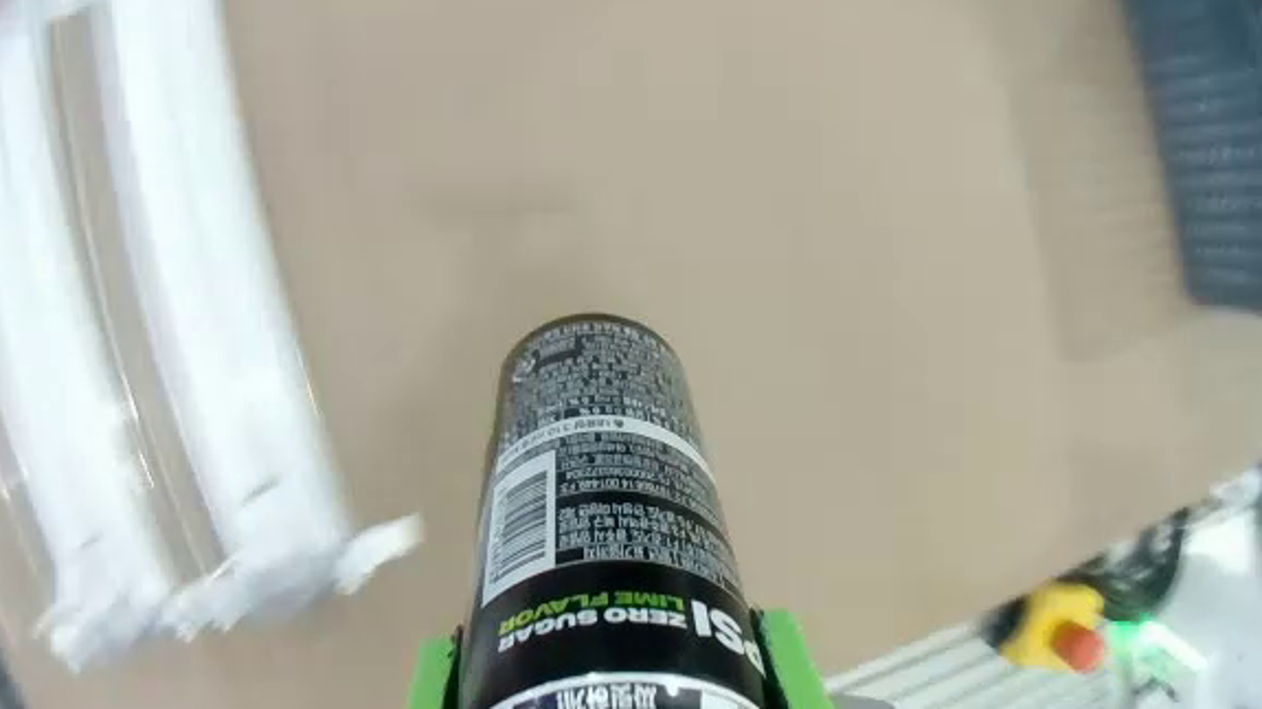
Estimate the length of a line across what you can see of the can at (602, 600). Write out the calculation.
Physical size: about 4.6 cm
Endpoints: (472, 610), (741, 590)
Size in the image = sqrt((741 - 472)^2 + (610 - 590)^2) = 270 px
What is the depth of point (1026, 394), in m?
0.459
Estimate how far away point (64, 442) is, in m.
0.398
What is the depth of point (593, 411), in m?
0.163
